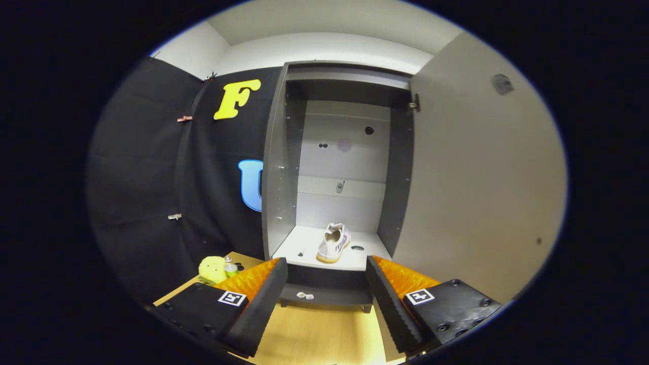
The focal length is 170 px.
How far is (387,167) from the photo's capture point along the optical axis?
0.636 meters

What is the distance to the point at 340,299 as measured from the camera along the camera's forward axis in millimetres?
450

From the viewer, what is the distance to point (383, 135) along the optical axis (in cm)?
62.3

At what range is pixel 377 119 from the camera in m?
0.614

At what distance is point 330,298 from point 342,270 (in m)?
0.185

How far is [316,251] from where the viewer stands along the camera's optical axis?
0.475 m

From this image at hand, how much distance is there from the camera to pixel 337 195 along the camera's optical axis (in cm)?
66.1

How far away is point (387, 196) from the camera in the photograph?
1.981 ft

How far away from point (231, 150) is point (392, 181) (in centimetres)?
82.2

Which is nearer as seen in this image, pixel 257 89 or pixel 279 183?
pixel 279 183

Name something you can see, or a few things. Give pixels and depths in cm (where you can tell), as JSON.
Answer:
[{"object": "cabinet door", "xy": [481, 177]}, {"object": "yellow-green soft toy", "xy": [213, 268], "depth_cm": 51.1}, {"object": "wooden table", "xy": [309, 337]}]

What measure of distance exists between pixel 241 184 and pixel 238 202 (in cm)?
11.8

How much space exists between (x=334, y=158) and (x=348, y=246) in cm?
38.1

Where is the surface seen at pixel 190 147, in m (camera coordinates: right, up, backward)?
(-0.864, 0.300, -0.734)

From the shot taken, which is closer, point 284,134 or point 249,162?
point 284,134

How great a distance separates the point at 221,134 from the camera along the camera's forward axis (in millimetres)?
772

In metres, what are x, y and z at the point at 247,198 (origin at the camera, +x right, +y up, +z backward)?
(-0.423, -0.058, -0.782)
